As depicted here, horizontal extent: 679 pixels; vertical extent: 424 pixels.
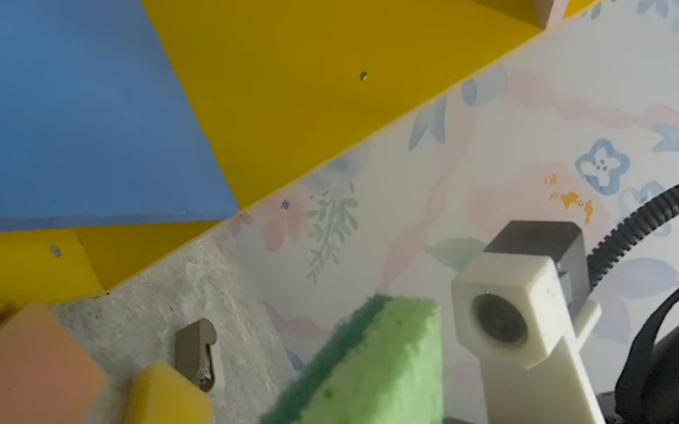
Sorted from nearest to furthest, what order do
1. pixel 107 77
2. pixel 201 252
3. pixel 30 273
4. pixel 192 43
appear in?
1. pixel 107 77
2. pixel 30 273
3. pixel 192 43
4. pixel 201 252

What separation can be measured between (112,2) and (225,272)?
1.132ft

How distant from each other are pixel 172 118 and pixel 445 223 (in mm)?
434

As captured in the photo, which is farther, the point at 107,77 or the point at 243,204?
the point at 243,204

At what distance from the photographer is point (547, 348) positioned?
0.594 feet

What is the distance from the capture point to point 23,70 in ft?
1.014

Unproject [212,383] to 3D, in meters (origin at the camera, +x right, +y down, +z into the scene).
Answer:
(-0.114, 0.150, 0.538)

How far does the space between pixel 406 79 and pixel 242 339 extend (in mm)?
366

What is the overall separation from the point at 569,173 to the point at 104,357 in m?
0.555

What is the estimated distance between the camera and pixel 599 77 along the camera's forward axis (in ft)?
2.329

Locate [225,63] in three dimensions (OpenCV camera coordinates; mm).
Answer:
(-81, -99, 457)

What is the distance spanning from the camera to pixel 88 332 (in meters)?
0.468

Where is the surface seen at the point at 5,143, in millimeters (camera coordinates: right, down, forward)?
(-141, -25, 272)

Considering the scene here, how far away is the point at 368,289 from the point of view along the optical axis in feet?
2.621

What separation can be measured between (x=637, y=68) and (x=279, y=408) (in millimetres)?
734

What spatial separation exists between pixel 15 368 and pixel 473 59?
0.341 meters

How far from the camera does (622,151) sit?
2.288ft

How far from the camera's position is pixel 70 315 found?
462 mm

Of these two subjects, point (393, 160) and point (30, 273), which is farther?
point (393, 160)

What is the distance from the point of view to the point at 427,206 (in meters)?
0.776

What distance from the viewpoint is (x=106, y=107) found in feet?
1.175

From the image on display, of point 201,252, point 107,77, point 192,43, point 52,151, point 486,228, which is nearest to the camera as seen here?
point 52,151

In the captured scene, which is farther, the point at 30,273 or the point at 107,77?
the point at 30,273
